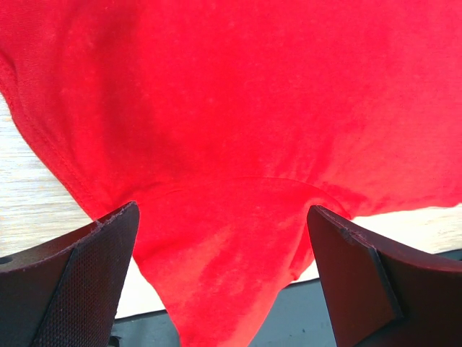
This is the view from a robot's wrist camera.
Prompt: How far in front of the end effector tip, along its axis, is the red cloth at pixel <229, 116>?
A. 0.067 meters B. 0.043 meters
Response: A.

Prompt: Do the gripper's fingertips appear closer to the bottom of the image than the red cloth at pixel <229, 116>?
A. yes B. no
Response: A.

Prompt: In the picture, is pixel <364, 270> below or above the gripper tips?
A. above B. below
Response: B.

